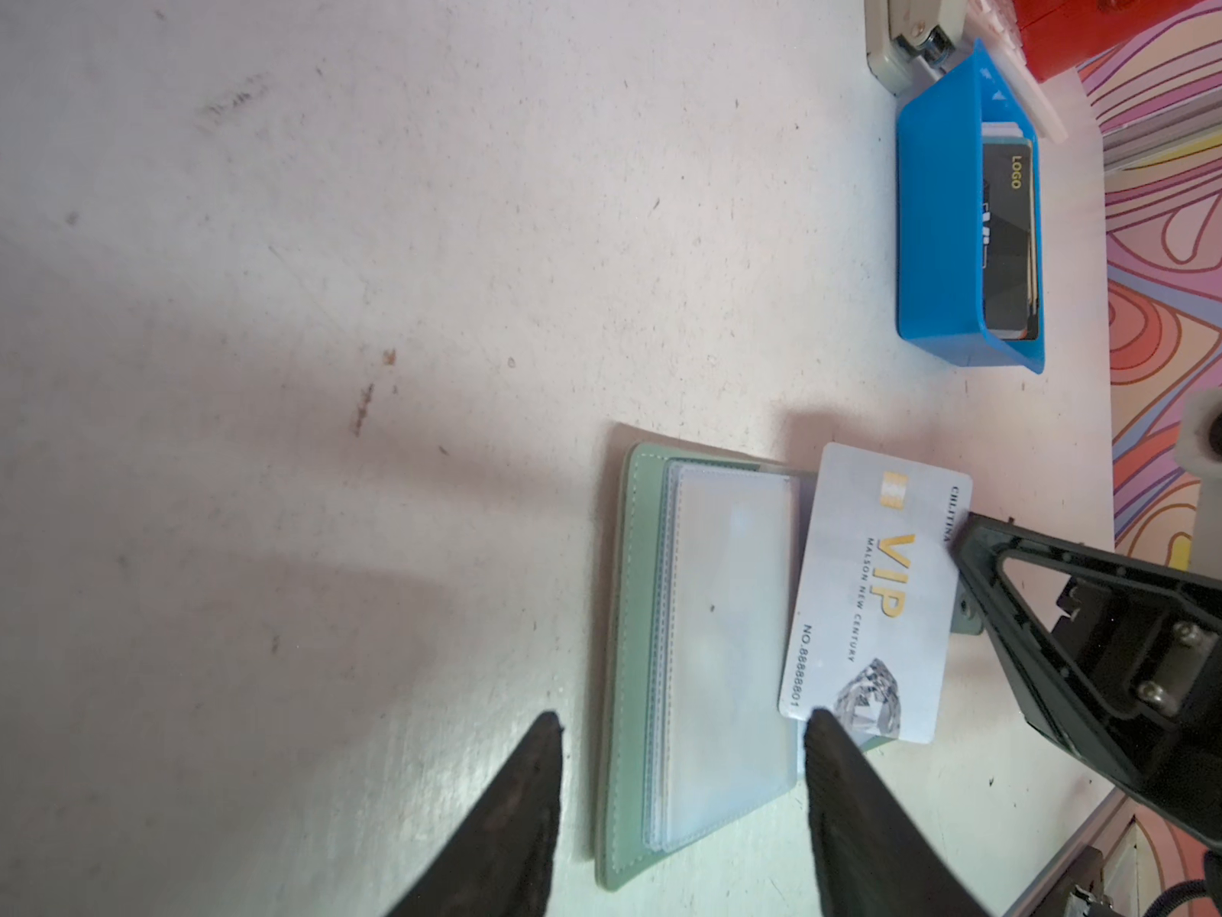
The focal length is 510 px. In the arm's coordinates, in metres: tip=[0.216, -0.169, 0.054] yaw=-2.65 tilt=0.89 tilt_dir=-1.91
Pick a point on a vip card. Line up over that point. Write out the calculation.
Vip card: pixel (872, 594)
Spot straight below the gripper: (557, 683)
Error right in the picture ≈ 0.101 m
Error up in the picture ≈ 0.011 m
Picture right, in the arm's axes = (cos(yaw), sin(yaw)) = (cos(-2.65), sin(-2.65)) = (-0.882, -0.472)
Picture up, in the arm's axes = (-sin(yaw), cos(yaw)) = (0.472, -0.882)
Move = error right · picture right + error up · picture up = 0.101 · (-0.882, -0.472) + 0.011 · (0.472, -0.882) = (-0.084, -0.057) m
Target = tip + move = (0.216, -0.169) + (-0.084, -0.057) = (0.132, -0.226) m
Length of the move = √((-0.084)² + (-0.057)²) = 0.102 m
Lined up to begin with (within 0.02 m)? 0.102 ≥ 0.02, so no
